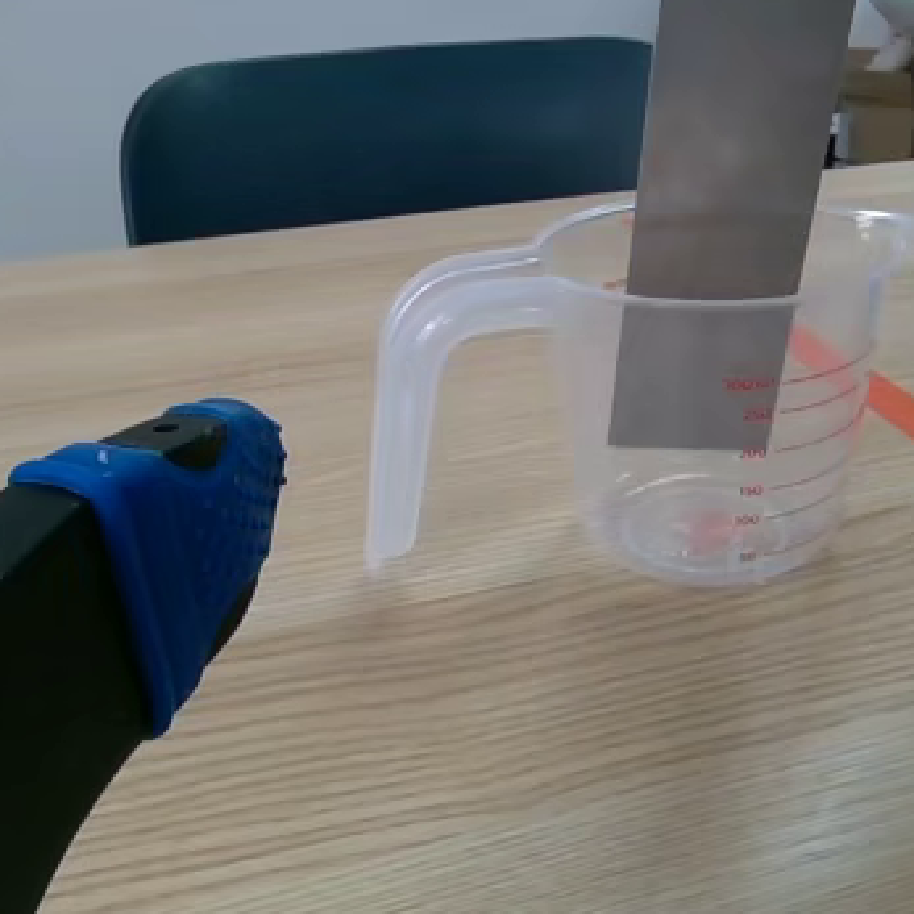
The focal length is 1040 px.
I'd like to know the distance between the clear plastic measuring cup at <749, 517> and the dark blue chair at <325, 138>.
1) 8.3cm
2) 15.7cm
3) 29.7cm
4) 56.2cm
4)
